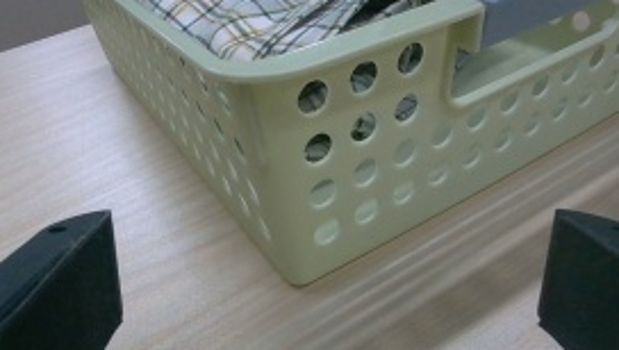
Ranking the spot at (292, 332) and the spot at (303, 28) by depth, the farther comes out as the spot at (303, 28).
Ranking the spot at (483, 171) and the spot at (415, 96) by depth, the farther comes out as the spot at (483, 171).
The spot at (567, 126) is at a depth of 20.5cm.
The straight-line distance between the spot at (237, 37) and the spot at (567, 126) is 14.7cm.
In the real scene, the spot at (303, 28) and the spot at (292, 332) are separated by 12.3cm, point to point.
